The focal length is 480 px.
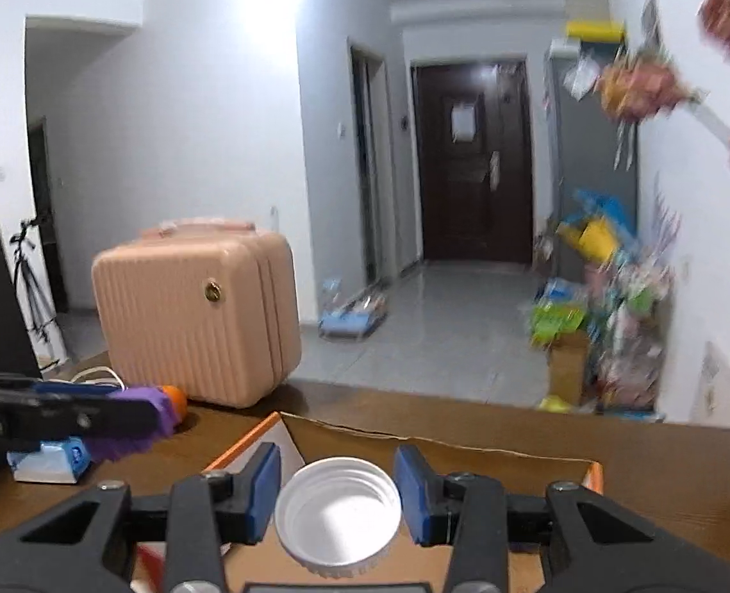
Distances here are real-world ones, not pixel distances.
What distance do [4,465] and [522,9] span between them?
4.768m

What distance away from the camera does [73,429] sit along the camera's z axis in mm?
149

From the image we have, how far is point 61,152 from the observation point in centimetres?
358.2

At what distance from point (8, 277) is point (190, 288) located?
0.284 meters

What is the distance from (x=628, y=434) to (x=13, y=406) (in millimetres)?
607

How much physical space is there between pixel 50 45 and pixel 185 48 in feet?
4.832

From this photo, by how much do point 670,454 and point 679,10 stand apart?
164.2 centimetres

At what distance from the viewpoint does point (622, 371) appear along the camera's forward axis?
6.099 feet

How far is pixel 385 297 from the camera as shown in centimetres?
379.4

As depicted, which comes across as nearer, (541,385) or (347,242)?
(541,385)

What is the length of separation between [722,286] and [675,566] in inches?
57.94

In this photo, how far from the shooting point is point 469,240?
4776 millimetres

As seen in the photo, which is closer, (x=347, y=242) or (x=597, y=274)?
(x=597, y=274)

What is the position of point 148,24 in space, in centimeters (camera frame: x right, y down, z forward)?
(-159.4, -212.5, 293.0)

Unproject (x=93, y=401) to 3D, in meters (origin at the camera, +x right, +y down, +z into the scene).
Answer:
(-0.104, 0.039, 0.158)

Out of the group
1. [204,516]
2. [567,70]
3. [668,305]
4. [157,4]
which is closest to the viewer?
[204,516]

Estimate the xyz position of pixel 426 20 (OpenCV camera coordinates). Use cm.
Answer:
(63.4, -275.3, 414.0)

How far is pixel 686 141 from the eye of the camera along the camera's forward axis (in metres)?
1.454

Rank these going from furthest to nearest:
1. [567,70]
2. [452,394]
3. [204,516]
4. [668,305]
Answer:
1. [567,70]
2. [452,394]
3. [668,305]
4. [204,516]

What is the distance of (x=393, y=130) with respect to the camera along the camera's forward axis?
424.9 cm

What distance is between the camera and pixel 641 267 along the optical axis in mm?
1822

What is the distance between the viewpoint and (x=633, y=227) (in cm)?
251.7

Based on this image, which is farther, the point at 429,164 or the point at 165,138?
the point at 429,164
